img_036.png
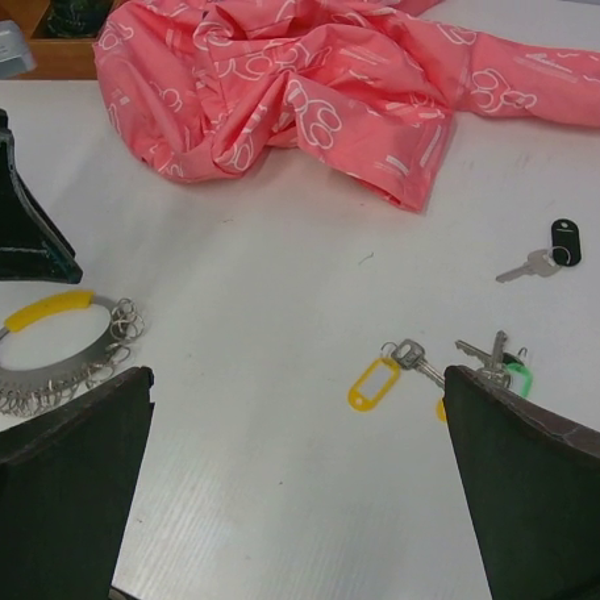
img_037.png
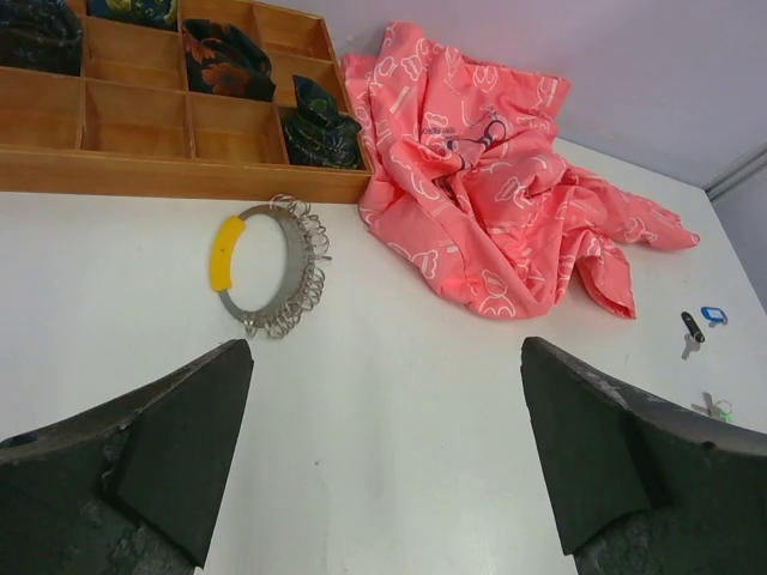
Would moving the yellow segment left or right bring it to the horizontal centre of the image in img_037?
Right.
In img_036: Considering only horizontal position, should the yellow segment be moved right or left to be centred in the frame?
Right.
